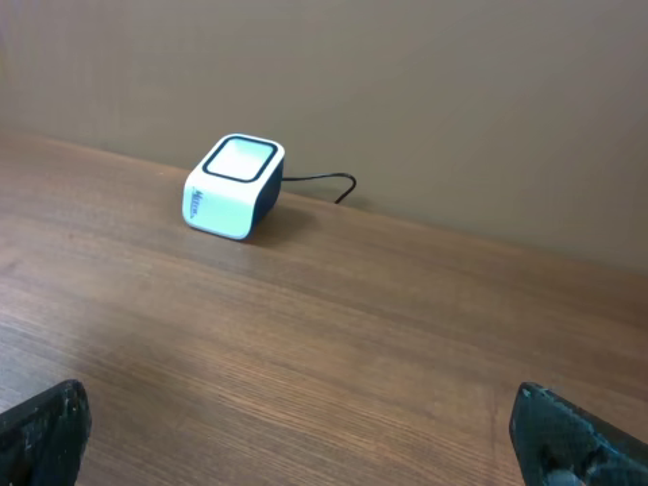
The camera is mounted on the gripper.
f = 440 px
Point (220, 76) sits 610 millimetres from the camera.
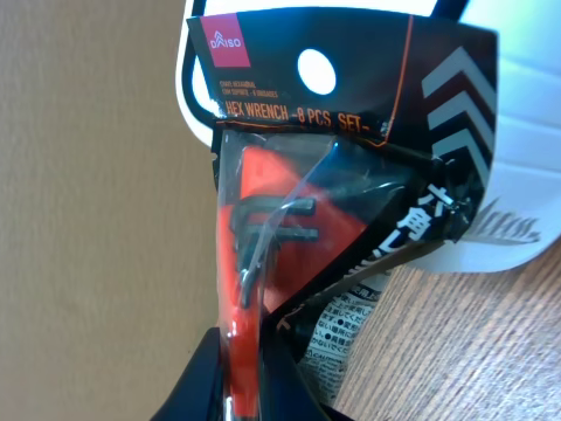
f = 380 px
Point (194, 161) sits 255 millimetres from the camera.
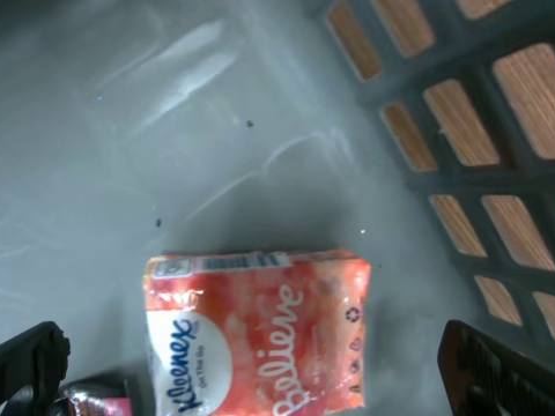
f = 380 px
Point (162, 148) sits 137 millimetres from the camera.
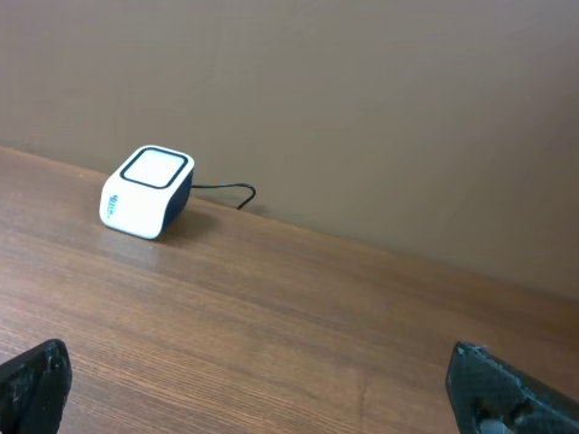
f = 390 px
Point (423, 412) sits 351 millimetres from the camera.
